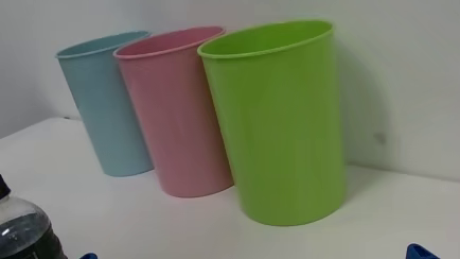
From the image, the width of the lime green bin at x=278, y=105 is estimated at 0.141m.
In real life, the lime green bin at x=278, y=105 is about 0.261m long.
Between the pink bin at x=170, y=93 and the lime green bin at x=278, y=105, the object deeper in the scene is the pink bin.
